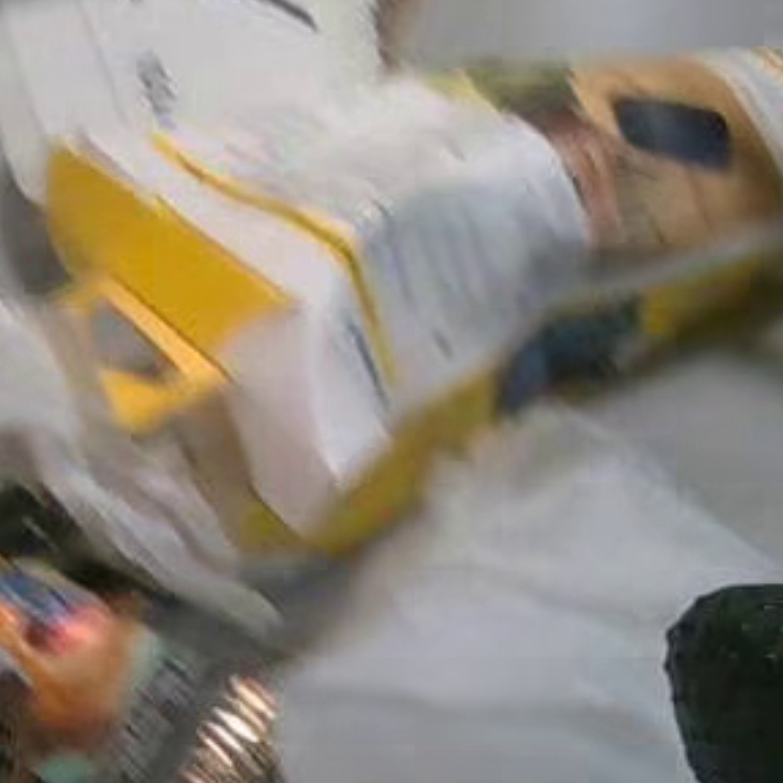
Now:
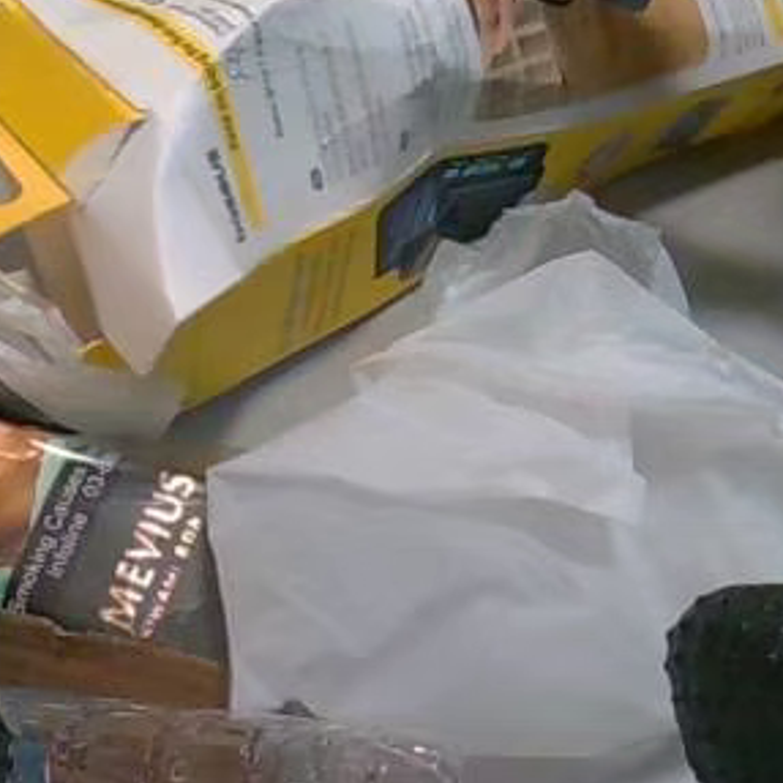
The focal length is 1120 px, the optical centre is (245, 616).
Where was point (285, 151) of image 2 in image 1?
[417, 324]
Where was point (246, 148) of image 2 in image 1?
[384, 324]
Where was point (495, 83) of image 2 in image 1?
[602, 250]
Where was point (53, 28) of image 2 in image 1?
[200, 225]
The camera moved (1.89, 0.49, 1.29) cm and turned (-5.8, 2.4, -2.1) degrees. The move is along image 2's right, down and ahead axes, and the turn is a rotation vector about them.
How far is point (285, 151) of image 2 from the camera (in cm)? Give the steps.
Same point in image 1: (417, 324)
Lens distortion: small
Without the rotation = (417, 324) rotated by (5.8, -2.4, 2.1) degrees = (387, 207)
Parallax in x = 387 − 285 = 102 px
Pixels from centre = 387 − 245 = 142 px
Depth = (focal length × move right − pixels from centre × move ahead) / parallax = (1120 × 1.89 − 142 × 1.29) / 102 = (2116.8 − 183.18) / 102 = 1933.62 / 102 = 19.0 cm
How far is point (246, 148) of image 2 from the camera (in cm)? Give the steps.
Same point in image 1: (384, 324)
Lens distortion: small
Without the rotation = (384, 324) rotated by (5.8, -2.4, 2.1) degrees = (353, 206)
Parallax in x = 353 − 246 = 107 px
Pixels from centre = 353 − 245 = 108 px
Depth = (focal length × move right − pixels from centre × move ahead) / parallax = (1120 × 1.89 − 108 × 1.29) / 107 = (2116.8 − 139.32) / 107 = 1977.48 / 107 = 18.5 cm
